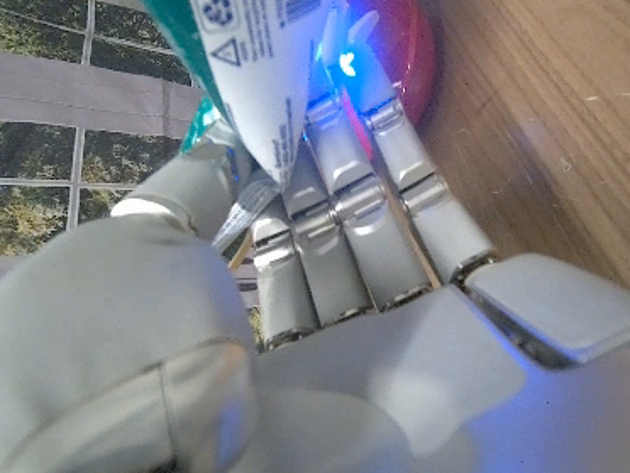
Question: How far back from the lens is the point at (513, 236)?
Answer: Approximately 244 mm.

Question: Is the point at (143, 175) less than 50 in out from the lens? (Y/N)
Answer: Y

